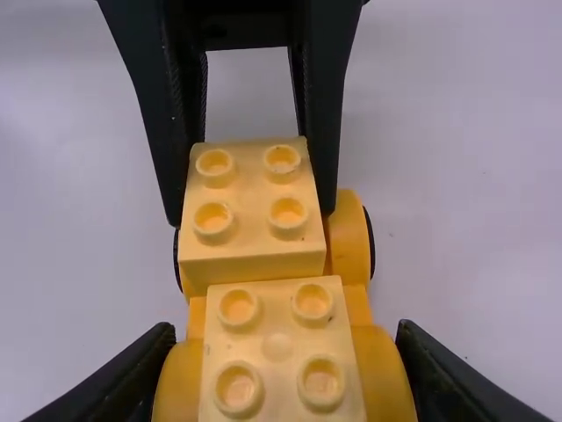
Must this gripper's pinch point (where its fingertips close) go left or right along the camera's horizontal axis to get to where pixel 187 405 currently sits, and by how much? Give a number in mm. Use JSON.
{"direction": "left", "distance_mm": 20}

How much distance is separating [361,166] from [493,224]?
2.29 inches

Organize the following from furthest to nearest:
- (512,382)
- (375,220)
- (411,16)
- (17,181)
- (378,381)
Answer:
1. (411,16)
2. (17,181)
3. (375,220)
4. (512,382)
5. (378,381)

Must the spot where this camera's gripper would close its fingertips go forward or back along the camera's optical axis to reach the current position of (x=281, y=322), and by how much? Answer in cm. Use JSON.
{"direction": "back", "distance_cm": 2.1}

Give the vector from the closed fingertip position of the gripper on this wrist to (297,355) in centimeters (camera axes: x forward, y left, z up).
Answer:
(-2.6, -0.2, 0.7)

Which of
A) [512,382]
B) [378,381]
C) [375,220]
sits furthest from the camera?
[375,220]

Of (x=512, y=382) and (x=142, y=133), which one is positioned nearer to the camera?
(x=512, y=382)

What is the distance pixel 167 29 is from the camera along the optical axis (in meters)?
0.081

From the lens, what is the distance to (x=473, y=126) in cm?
17.0

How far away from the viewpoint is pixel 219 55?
225mm

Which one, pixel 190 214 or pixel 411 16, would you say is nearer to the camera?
pixel 190 214

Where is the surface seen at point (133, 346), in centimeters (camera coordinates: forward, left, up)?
(7.7, 3.3, -3.0)

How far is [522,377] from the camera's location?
10.1cm

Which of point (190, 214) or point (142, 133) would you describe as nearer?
point (190, 214)

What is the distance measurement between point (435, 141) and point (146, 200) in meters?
0.137

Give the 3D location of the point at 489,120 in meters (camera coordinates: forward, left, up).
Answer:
(0.173, -0.105, 0.048)

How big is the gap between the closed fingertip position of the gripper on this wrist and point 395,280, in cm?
5.0

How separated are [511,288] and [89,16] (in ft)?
1.112

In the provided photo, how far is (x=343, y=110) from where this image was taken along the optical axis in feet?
0.601

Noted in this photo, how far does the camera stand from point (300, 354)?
6.9 centimetres

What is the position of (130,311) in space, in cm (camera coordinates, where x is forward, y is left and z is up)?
(12.0, 5.3, -3.4)

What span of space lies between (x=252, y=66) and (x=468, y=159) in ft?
0.448

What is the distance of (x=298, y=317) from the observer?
7.2 centimetres

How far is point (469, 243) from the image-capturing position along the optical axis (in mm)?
129

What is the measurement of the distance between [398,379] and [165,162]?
2.87 inches

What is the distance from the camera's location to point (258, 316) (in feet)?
0.241

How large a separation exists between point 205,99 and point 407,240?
0.093 metres
